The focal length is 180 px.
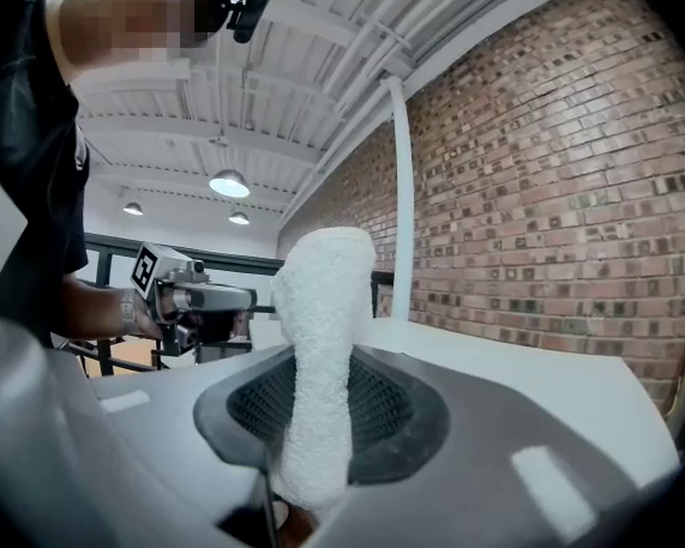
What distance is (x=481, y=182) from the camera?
0.670 metres

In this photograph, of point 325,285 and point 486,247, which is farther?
point 486,247

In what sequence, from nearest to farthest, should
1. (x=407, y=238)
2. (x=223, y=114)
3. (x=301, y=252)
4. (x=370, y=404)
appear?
1. (x=370, y=404)
2. (x=301, y=252)
3. (x=407, y=238)
4. (x=223, y=114)

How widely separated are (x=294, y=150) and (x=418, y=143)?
82.54 inches

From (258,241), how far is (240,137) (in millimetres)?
2211

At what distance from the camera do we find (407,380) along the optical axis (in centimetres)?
6.9

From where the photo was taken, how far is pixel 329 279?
0.331 ft

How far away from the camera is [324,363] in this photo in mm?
96

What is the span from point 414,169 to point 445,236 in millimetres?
533

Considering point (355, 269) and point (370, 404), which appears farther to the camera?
point (355, 269)

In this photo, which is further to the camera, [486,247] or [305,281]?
[486,247]

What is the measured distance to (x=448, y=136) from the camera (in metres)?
0.801

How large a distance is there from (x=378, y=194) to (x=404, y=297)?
2.854 ft

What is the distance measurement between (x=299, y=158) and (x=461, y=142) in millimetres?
2362

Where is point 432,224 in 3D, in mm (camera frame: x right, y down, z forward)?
(490, -259, 911)

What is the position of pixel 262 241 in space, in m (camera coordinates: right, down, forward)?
(-1.795, -0.712, 3.769)

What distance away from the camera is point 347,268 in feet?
0.338

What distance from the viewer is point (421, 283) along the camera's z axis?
3.084 feet

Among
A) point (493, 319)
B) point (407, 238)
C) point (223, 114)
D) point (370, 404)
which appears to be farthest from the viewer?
point (223, 114)

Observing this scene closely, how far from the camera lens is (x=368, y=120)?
147.9 cm

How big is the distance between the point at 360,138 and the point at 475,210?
59.67 inches

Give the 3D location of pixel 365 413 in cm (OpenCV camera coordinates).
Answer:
(1.3, 7.2, 8.3)

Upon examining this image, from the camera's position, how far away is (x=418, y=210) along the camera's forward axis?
3.298 ft
